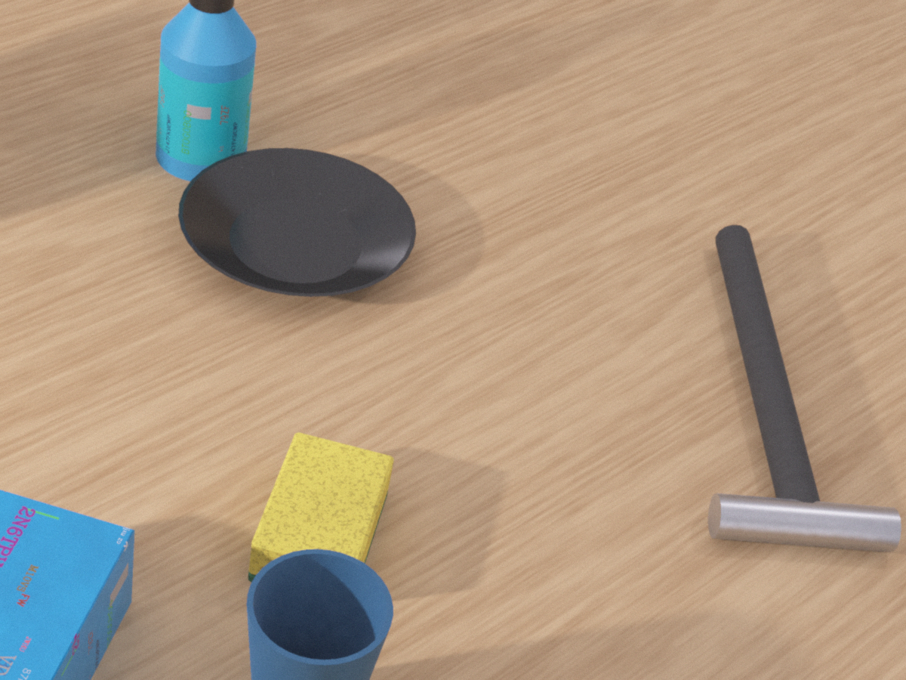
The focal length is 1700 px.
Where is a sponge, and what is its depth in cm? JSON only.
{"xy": [322, 502], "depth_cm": 93.8}
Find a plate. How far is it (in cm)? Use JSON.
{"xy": [297, 222], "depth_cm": 116.4}
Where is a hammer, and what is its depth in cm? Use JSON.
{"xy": [782, 436], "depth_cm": 104.9}
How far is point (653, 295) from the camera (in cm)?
117.2
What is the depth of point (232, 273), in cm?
108.9
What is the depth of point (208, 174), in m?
1.160
